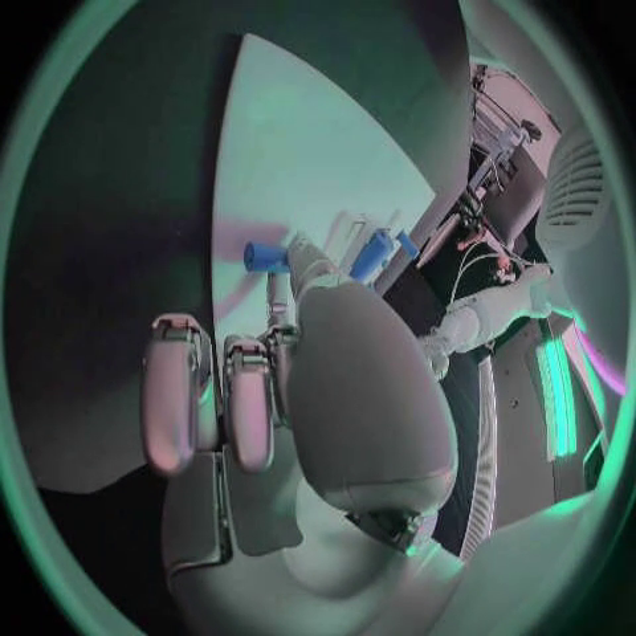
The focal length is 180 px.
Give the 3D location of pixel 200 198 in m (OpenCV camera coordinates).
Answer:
(-0.055, -0.046, 0.069)

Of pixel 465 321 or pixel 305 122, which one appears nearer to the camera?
pixel 305 122

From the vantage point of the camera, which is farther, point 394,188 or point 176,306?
point 394,188

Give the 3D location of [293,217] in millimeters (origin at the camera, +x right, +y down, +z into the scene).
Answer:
(-14, -55, 116)

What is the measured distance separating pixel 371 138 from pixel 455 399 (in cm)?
230.9

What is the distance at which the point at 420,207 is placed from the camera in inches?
10.48

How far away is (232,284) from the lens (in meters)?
0.12

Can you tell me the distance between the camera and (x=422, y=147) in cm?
14.4

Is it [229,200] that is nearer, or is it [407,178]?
[229,200]

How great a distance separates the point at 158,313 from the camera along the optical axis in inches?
3.57

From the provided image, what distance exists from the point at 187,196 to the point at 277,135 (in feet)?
0.16

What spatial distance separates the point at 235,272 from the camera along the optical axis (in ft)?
0.38

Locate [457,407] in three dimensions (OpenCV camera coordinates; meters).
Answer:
(1.631, 0.829, 1.537)

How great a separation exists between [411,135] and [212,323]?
231mm

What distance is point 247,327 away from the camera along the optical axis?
17.4cm

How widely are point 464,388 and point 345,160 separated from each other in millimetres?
2601

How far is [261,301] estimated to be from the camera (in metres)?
0.16

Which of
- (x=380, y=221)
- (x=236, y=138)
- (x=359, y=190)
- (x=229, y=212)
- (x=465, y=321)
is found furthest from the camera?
(x=465, y=321)

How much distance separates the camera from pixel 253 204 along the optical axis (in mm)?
90

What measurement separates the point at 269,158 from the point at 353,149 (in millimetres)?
63

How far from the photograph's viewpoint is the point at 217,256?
0.10 metres

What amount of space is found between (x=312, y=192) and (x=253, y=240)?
47mm

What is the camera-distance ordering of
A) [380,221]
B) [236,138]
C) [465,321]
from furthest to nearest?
[465,321]
[380,221]
[236,138]
